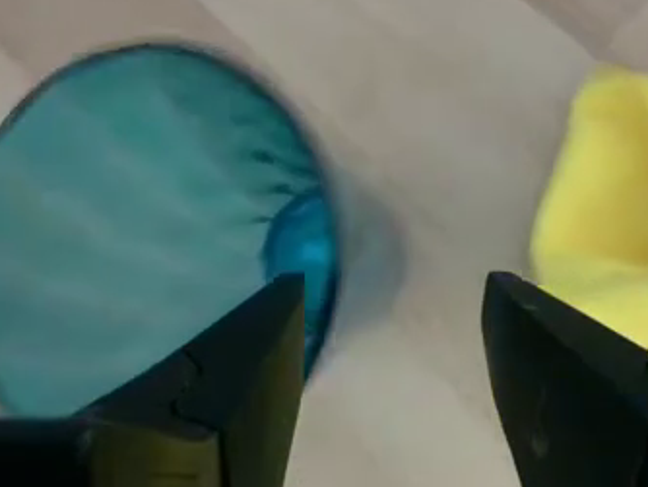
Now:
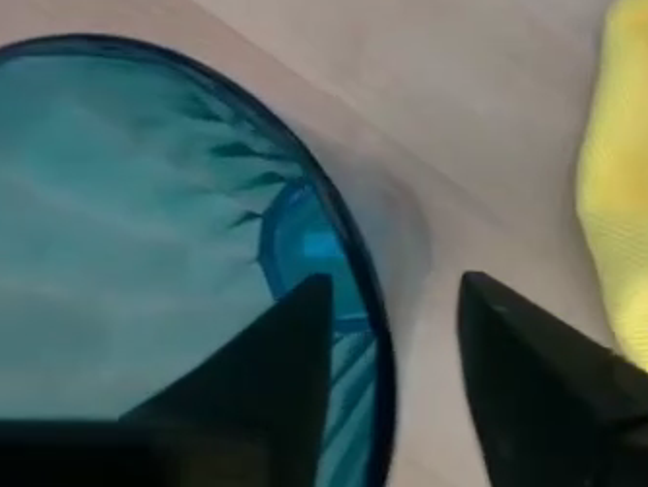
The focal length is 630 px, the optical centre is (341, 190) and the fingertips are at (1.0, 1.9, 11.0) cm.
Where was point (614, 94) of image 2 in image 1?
[570, 161]
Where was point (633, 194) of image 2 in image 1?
[574, 243]
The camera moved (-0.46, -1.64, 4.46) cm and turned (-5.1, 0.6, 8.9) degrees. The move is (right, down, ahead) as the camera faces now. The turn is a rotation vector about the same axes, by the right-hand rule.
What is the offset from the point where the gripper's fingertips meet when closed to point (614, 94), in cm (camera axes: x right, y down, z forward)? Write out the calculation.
Same point in image 1: (570, 161)
Lens distortion: small
With the camera's turn undone = (570, 161) rotated by (5.1, -0.6, -8.9) degrees = (553, 70)
Parallax in x = 553 − 614 = -61 px
Pixels from centre = 553 − 341 = 212 px
Depth = (focal length × move right − pixels from centre × move ahead) ÷ parallax = (630 × (-0.46) − 212 × 4.46) ÷ (-61) = (-289.8 − 945.52) ÷ (-61) = -1235.32 ÷ (-61) = 20.3 cm
Right of the camera = (x − centre x) × depth ÷ focal length = (614 − 341) × 20.3 ÷ 630 = 8.8 cm
Down from the camera = (y − centre y) × depth ÷ focal length = (94 − 190) × 20.3 ÷ 630 = -3.1 cm
Offset = (right, down, depth) − fingertips = (8.8, -3.1, 20.3) − (1.0, 1.9, 11.0) = (7.8, -5.0, 9.3) cm
Is that point where the fingertips would close? no
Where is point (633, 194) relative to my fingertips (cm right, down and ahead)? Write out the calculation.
Same point in image 1: (574, 243)
Lens distortion: small
With the camera's turn undone = (574, 243) rotated by (5.1, -0.6, -8.9) degrees = (567, 151)
Parallax in x = 567 − 633 = -66 px
Pixels from centre = 567 − 341 = 226 px
Depth = (focal length × move right − pixels from centre × move ahead) ÷ parallax = (630 × (-0.46) − 226 × 4.46) ÷ (-66) = (-289.8 − 1007.96) ÷ (-66) = -1297.76 ÷ (-66) = 19.7 cm
Right of the camera = (x − centre x) × depth ÷ focal length = (633 − 341) × 19.7 ÷ 630 = 9.1 cm
Down from the camera = (y − centre y) × depth ÷ focal length = (194 − 190) × 19.7 ÷ 630 = 0.1 cm
Offset = (right, down, depth) − fingertips = (9.1, 0.1, 19.7) − (1.0, 1.9, 11.0) = (8.1, -1.8, 8.7) cm
Is that point where the fingertips would close? no
